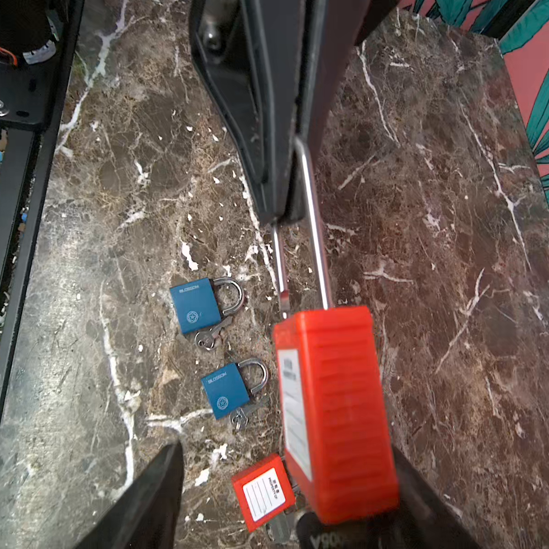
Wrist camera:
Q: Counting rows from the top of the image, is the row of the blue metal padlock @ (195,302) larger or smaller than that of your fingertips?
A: smaller
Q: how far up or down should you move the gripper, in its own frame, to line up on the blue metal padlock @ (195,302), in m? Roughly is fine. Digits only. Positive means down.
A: 0.06
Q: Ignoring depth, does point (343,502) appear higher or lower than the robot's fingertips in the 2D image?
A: lower
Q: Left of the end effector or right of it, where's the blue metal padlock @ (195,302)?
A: left
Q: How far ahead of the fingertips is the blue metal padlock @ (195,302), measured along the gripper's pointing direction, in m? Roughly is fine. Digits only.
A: 0.20
